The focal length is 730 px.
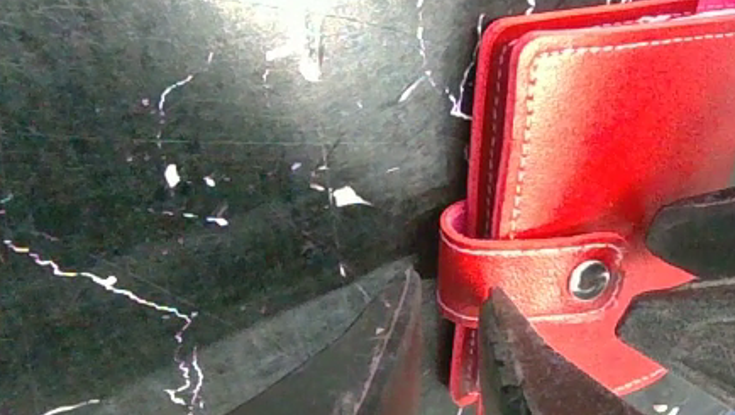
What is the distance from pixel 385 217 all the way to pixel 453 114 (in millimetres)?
26

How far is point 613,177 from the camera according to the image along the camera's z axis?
157mm

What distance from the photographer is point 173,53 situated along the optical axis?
0.391 feet

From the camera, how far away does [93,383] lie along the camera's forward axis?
144mm

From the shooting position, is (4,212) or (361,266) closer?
(4,212)

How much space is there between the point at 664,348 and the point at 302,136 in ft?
0.263

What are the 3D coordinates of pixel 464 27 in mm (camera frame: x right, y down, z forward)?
(19, -35, 140)

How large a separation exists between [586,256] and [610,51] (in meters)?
0.046

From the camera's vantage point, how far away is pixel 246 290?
0.487ft

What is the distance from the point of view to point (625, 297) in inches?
6.80

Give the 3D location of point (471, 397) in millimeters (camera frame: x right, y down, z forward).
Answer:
(28, 49, 189)

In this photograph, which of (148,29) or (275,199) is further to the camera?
(275,199)

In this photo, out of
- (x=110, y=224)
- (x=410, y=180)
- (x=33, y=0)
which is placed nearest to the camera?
(x=33, y=0)

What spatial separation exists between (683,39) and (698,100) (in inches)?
0.68

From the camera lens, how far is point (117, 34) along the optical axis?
0.114 m

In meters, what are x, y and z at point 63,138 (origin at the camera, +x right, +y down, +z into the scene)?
(-0.046, -0.011, 0.119)

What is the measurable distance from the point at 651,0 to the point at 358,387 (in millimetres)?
104

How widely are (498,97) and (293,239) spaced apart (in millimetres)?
49

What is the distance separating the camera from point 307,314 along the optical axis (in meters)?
0.159

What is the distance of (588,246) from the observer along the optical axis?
6.25 inches

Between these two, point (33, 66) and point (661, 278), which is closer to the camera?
point (33, 66)

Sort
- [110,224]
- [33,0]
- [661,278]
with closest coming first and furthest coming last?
[33,0] < [110,224] < [661,278]

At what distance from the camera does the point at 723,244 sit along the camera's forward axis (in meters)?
0.153
